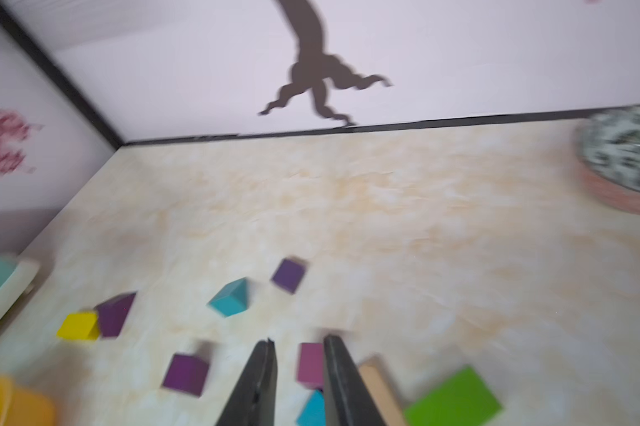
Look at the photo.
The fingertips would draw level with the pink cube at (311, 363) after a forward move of 0.10 m.
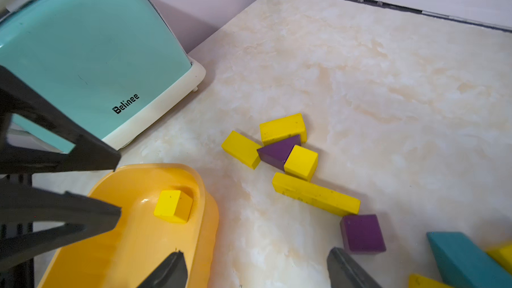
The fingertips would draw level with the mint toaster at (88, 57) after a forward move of 0.22 m.
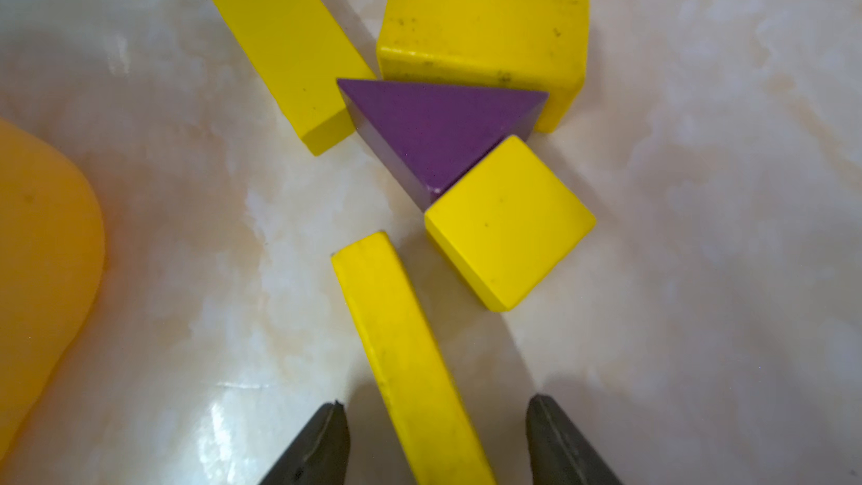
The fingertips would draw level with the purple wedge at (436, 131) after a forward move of 0.03 m.
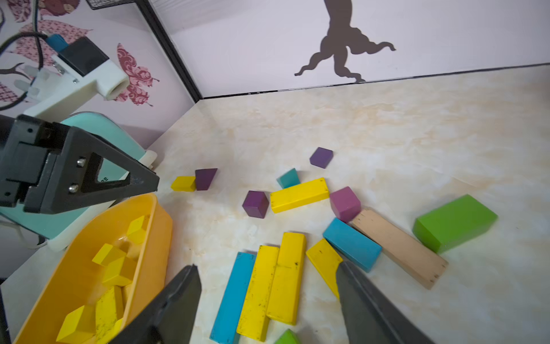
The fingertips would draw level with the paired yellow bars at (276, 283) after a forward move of 0.08 m.
